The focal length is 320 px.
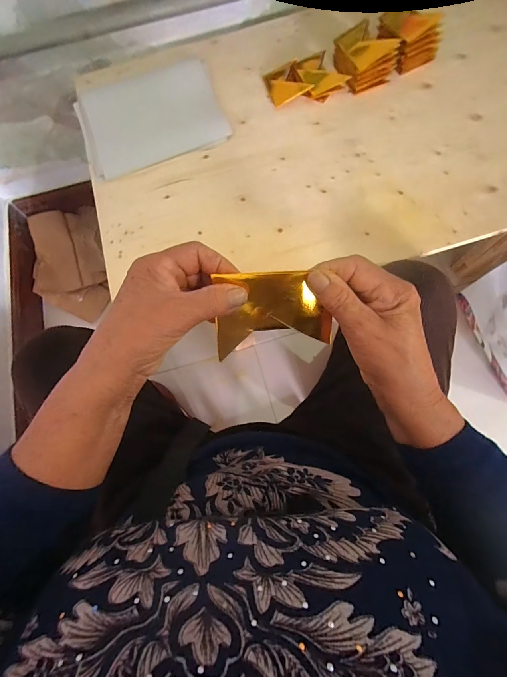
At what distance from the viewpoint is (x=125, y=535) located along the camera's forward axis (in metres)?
0.22

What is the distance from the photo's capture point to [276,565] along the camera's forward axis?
0.627 feet

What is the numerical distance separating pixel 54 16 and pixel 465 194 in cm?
86.8

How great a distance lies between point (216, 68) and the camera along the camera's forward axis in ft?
2.19

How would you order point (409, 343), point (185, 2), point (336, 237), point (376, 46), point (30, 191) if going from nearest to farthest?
point (409, 343) < point (336, 237) < point (376, 46) < point (185, 2) < point (30, 191)

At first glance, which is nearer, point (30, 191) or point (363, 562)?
point (363, 562)

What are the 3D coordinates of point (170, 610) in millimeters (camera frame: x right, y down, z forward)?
(-45, 147, 172)

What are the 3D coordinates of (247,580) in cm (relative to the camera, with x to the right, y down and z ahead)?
(-0.3, 14.1, 18.5)

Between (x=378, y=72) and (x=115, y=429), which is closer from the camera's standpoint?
(x=115, y=429)

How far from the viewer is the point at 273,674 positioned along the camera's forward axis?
5.81 inches

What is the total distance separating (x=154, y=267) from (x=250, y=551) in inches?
7.75

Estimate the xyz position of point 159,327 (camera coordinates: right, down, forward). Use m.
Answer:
(-0.063, -0.007, 0.213)

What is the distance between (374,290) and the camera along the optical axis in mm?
227

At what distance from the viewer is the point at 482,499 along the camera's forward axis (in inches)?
10.20

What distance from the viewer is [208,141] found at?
0.61 meters

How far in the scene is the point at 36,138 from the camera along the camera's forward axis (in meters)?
0.84

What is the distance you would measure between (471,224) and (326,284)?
445 mm

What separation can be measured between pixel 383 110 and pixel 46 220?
1010 millimetres

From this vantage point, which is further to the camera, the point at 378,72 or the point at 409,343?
the point at 378,72

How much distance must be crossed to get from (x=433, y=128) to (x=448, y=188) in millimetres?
133

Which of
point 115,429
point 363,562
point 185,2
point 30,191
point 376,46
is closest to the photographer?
point 363,562

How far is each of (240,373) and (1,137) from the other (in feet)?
2.82

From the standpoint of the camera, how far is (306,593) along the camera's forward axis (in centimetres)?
17.7
